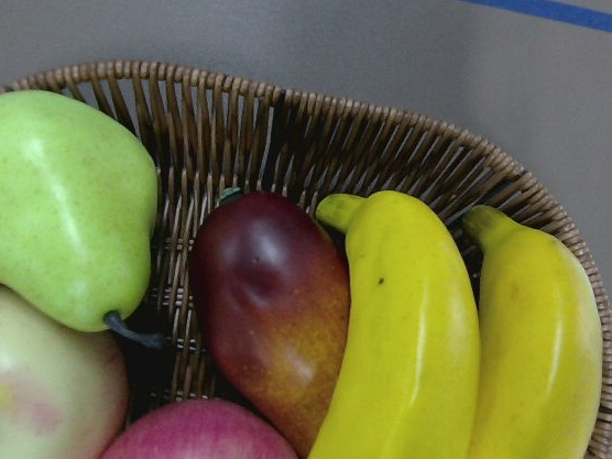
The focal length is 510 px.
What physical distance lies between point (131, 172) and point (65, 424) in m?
0.086

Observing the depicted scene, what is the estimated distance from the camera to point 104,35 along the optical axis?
9.42 inches

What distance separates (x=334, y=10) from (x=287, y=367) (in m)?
0.174

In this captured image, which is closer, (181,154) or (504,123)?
(181,154)

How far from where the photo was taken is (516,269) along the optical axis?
6.78 inches

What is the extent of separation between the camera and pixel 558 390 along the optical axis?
0.148 metres

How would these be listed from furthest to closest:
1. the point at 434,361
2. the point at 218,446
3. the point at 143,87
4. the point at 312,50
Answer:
the point at 312,50 > the point at 143,87 > the point at 218,446 > the point at 434,361

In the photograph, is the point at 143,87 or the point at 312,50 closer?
the point at 143,87

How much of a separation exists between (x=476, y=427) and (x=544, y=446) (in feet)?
0.064

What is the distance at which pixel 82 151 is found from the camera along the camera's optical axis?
0.555 ft

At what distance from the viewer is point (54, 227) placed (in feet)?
0.520

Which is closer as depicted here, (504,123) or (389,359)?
(389,359)

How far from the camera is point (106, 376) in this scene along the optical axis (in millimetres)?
180

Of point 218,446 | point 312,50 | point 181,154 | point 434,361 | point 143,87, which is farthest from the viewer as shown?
point 312,50

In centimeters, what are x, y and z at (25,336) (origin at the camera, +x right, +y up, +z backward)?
(-8.9, -3.4, -16.4)

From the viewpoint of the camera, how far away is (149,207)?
18.4cm

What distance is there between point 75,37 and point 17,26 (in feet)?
0.085

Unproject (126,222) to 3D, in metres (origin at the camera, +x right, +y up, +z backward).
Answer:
(-0.060, 0.002, -0.172)

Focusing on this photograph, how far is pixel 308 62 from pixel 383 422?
17.6 centimetres

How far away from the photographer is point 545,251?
171 mm

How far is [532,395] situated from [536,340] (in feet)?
0.055

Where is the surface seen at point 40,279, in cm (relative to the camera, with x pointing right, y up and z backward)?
(-8.0, -1.5, -15.6)

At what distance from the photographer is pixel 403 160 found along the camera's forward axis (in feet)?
0.724
